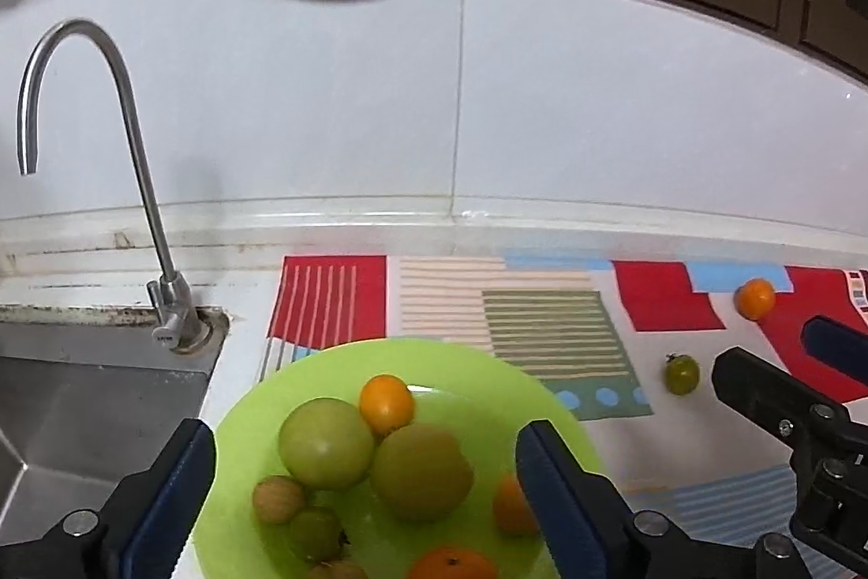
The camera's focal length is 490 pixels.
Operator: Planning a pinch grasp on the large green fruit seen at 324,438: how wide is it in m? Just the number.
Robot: 0.046
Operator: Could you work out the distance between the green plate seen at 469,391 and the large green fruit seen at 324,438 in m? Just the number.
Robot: 0.109
